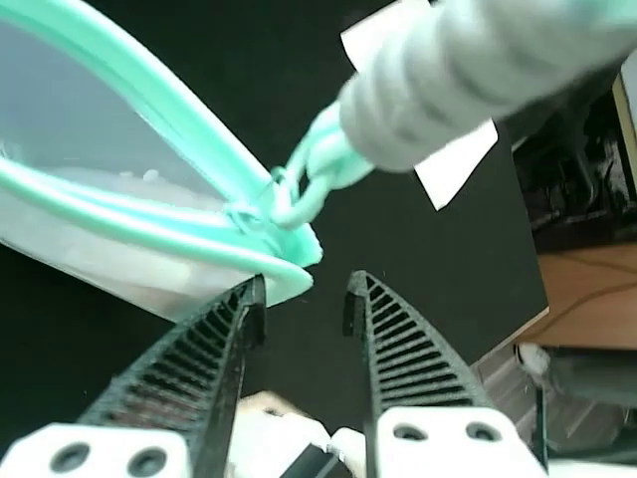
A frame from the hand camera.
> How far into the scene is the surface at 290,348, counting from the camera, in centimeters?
roughly 37.4 cm
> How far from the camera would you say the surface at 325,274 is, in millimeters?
roughly 408 mm
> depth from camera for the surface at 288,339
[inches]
roughly 14.8 in
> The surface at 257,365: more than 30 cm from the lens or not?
yep
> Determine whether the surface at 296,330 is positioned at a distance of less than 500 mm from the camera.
yep
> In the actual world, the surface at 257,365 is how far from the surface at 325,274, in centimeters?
roughly 10.1 cm
